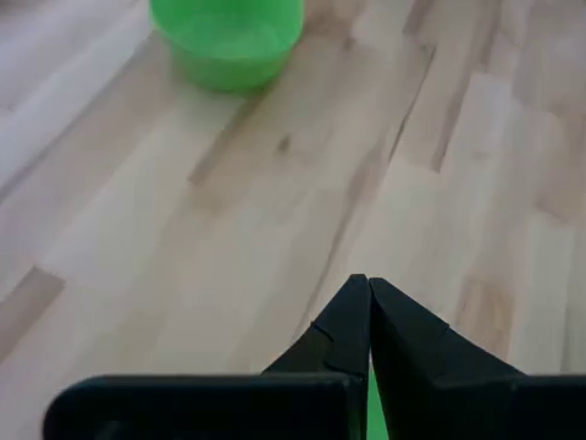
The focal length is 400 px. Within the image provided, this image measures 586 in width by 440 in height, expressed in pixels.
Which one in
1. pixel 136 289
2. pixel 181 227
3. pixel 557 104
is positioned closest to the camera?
pixel 136 289

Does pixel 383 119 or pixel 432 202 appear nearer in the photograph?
pixel 432 202

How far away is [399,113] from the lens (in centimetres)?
34.0

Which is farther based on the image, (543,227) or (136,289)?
(543,227)

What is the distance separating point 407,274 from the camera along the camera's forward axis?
27.7 centimetres

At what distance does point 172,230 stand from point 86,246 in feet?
0.17

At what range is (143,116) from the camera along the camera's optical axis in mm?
304

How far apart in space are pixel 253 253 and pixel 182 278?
0.154ft

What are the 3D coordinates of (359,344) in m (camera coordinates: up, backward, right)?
(-0.021, -0.067, 0.012)

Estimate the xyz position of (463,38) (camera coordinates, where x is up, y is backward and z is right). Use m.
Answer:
(0.189, -0.395, 0.177)

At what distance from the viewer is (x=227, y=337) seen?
245mm

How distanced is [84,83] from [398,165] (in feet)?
0.81

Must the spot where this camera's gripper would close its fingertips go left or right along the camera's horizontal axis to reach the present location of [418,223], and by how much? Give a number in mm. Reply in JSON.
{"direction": "right", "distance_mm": 75}

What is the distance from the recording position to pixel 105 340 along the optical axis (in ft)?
0.78

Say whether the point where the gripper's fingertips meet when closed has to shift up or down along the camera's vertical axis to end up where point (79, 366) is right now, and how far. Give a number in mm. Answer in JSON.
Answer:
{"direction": "down", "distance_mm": 61}

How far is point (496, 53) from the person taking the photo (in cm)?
39.3

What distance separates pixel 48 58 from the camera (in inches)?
12.40

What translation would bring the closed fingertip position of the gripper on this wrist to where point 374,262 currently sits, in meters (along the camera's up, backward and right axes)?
(-0.010, -0.170, 0.037)

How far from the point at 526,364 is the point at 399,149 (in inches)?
7.38

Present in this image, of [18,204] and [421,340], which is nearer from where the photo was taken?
[421,340]

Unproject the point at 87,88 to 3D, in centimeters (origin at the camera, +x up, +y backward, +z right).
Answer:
(9.7, -30.8, -15.1)

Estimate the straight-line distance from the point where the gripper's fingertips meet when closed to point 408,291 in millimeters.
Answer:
177

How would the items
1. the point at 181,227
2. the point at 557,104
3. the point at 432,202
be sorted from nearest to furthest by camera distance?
the point at 181,227, the point at 432,202, the point at 557,104

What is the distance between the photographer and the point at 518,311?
0.28 metres

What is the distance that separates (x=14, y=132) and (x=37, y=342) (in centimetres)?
14.5

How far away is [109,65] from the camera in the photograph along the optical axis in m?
0.32

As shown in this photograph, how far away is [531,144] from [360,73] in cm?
17.2
